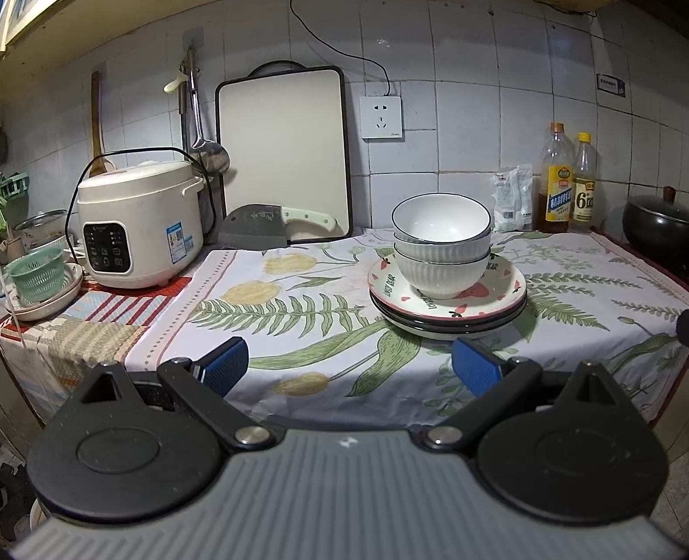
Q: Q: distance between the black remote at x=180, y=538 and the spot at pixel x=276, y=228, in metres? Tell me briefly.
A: I can't answer that: there isn't a black remote in the photo.
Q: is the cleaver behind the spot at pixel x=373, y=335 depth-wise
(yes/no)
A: yes
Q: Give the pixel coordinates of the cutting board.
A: x=284, y=155
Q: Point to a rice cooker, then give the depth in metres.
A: x=139, y=225, 0.459 metres
